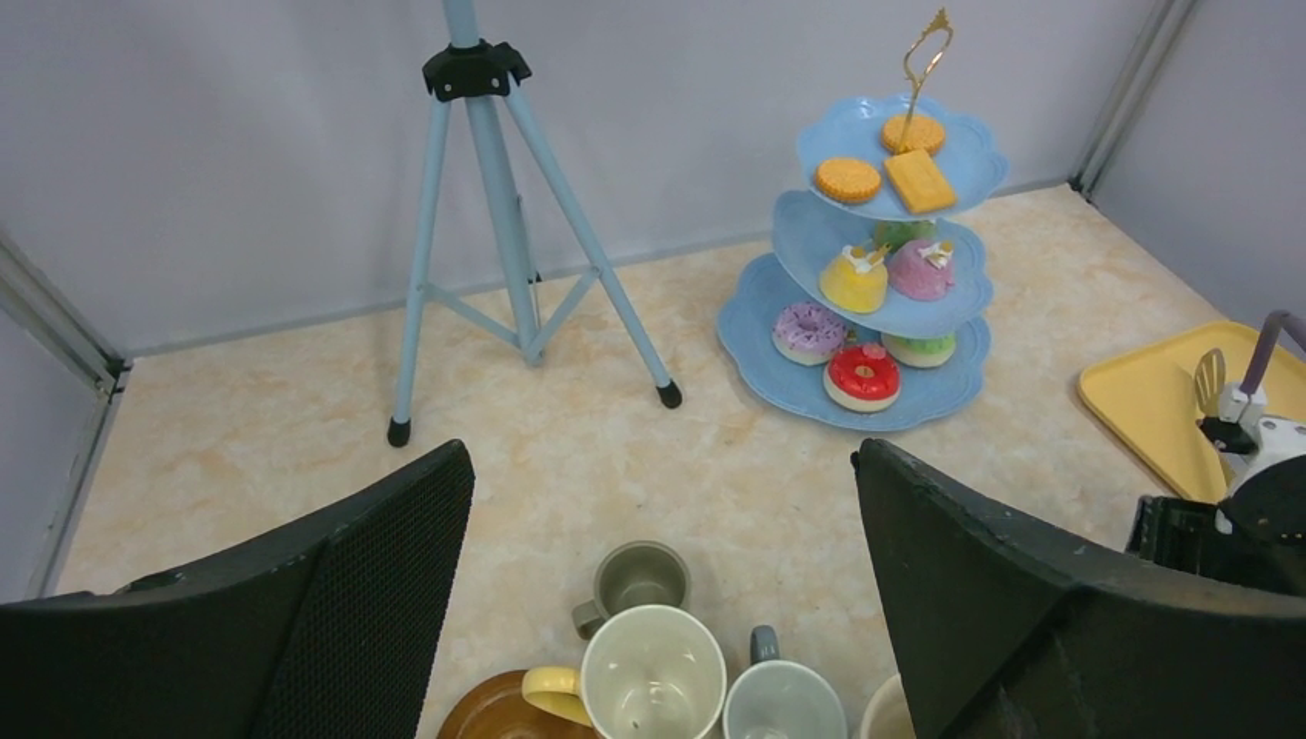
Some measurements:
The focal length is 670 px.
Question: Any idea how wide the red doughnut is in mm?
Answer: ~68 millimetres

Question: Any idea how wide the yellow cake seen at (855, 277) is in mm?
Answer: ~54 millimetres

Question: distance from the yellow cake seen at (855, 277) to the yellow mug seen at (646, 685) in mm?
Answer: ~345 millimetres

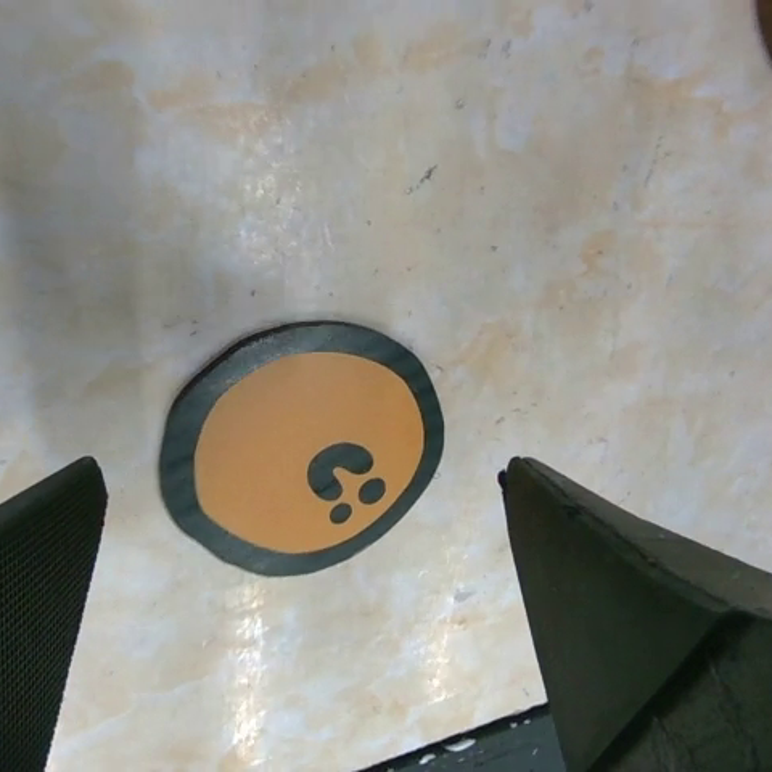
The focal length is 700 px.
Question: Any idea how wide the orange smiley coaster is in mm?
Answer: ~83 millimetres

